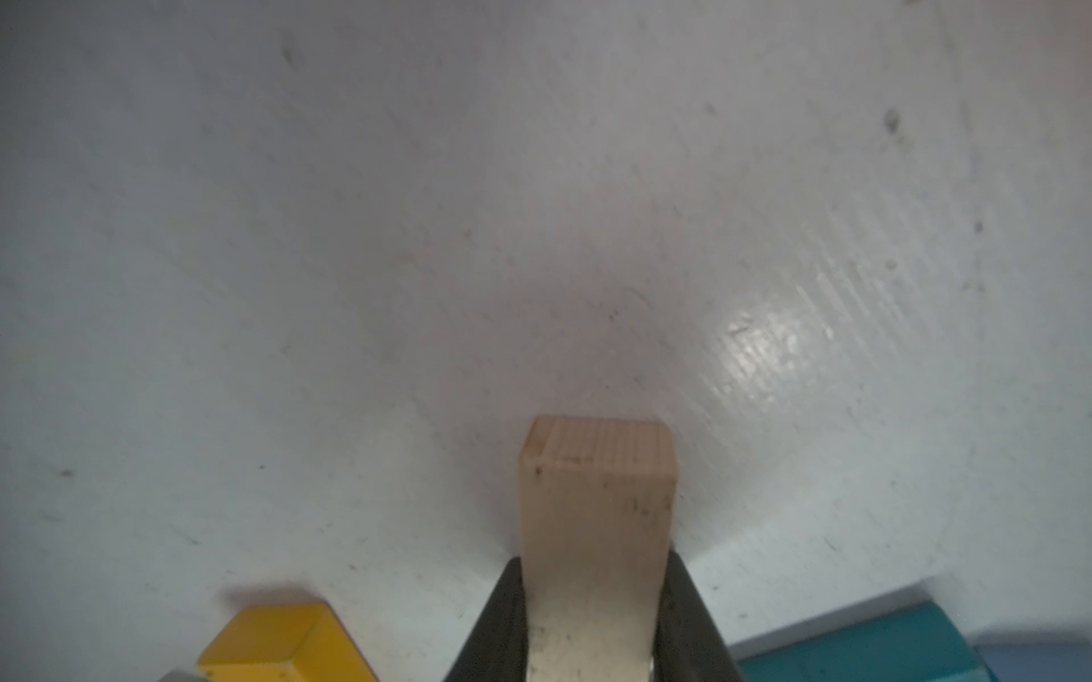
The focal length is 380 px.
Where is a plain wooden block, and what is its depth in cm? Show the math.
Pixel: (597, 467)
Edges: (522, 549), (669, 549)
Span in pixels = 669 - 522 = 147 px
True span ≈ 2.7 cm
Distance from the camera = focal length · true span / span in pixels = 380 · 2.7 / 147 = 7.0 cm
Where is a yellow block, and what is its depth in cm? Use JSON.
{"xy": [278, 643], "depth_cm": 9.9}
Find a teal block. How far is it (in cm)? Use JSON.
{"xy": [904, 647], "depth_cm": 9.0}
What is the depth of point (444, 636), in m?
0.109
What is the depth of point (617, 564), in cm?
7.1
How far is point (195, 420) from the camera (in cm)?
8.2
